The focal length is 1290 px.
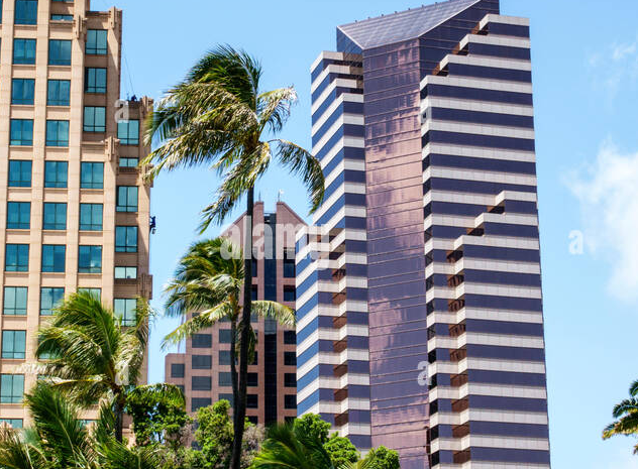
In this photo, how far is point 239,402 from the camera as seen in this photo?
29673 millimetres

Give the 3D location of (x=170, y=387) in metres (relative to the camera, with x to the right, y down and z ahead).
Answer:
(-5.96, 6.14, 51.33)

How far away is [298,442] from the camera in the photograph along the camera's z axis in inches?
1208

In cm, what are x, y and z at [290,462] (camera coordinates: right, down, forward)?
(-68, 541, 3043)

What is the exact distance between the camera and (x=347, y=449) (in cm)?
5349

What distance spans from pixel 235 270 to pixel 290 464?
5.91m

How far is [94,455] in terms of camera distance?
33.1 m

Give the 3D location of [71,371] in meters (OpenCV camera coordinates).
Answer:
(-7.59, 4.20, 39.18)

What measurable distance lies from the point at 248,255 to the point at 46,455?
8986 millimetres

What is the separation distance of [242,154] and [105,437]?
781 cm

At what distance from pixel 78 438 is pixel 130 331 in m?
7.92

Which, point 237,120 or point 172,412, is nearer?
point 237,120

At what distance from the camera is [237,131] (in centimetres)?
3007

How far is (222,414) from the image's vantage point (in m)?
52.0

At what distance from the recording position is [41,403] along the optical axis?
32.2m

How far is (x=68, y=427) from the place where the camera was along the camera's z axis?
106ft

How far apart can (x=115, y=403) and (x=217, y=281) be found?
24.0ft

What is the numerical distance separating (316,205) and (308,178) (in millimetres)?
836

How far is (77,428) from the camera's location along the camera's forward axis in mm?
33117

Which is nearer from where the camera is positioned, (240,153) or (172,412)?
(240,153)
